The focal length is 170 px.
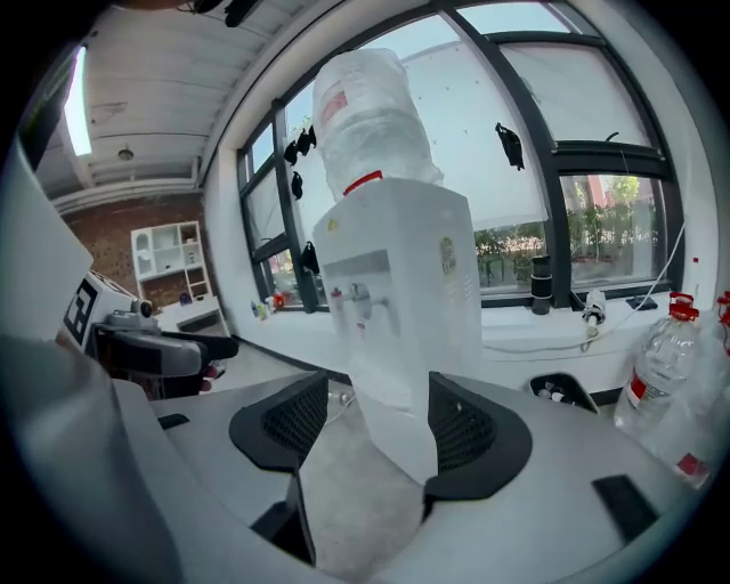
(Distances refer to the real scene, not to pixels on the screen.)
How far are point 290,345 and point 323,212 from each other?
1.037 meters

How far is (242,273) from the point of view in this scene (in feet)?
5.595

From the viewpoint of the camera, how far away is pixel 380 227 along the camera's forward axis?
8.89 inches

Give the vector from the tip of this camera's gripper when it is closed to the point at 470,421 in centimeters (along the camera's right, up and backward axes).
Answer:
(4.5, 0.0, 5.2)

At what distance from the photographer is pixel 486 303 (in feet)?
2.484

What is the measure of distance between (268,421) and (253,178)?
7.448 feet

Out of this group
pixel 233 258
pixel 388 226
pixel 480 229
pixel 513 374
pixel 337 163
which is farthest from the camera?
pixel 233 258

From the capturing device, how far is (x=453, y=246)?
289 mm

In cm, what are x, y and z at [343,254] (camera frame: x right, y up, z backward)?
(-5.7, 6.6, -30.9)

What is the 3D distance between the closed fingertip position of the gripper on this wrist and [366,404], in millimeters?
466

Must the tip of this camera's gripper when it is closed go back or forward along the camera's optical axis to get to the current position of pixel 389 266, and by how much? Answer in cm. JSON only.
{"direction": "forward", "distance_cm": 14.2}

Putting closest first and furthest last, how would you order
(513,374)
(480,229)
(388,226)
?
(388,226), (513,374), (480,229)

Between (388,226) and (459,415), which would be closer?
(459,415)

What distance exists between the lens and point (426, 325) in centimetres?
25.1

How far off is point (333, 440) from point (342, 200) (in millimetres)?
888

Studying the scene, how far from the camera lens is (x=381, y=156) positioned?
279 millimetres

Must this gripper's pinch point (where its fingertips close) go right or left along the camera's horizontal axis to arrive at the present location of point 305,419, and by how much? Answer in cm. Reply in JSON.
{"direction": "left", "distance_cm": 2.7}

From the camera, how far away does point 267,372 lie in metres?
1.247

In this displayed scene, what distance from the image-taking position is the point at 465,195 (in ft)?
2.334

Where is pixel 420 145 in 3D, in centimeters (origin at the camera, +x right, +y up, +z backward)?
(8.9, 28.7, -27.5)

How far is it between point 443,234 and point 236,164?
271.7 centimetres

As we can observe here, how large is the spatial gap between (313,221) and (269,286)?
111.7cm

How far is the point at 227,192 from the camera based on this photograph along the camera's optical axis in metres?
1.511

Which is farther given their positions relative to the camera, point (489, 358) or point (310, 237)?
point (310, 237)

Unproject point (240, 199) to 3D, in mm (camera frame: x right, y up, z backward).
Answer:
(-1647, 1119, -1640)

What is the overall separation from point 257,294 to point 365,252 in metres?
2.102
